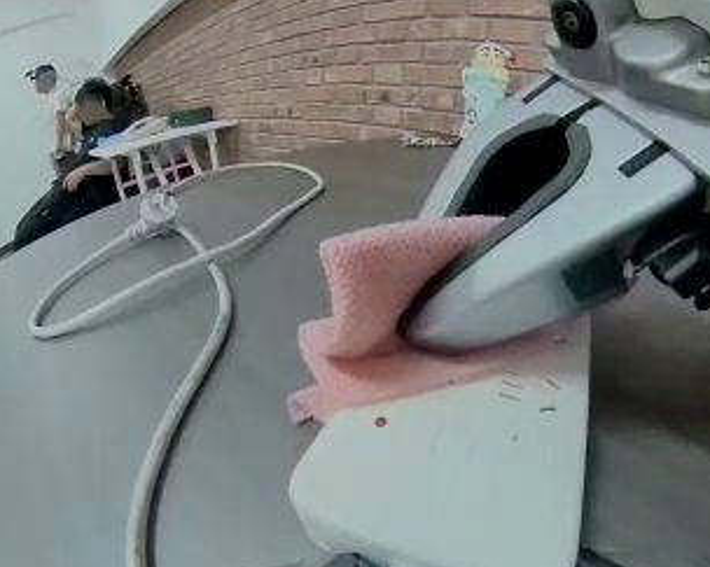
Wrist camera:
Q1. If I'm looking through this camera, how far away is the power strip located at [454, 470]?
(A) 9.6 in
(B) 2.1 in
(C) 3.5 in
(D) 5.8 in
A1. (C)

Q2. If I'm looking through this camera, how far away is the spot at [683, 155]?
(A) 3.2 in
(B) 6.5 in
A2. (A)

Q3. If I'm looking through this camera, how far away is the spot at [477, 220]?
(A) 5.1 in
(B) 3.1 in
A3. (A)

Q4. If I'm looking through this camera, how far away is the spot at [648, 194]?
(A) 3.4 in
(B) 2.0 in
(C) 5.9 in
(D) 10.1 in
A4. (A)

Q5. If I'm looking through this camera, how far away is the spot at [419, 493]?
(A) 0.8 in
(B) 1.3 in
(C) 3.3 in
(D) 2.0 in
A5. (C)

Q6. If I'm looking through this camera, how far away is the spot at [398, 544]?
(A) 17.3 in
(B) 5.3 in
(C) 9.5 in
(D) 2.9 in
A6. (D)

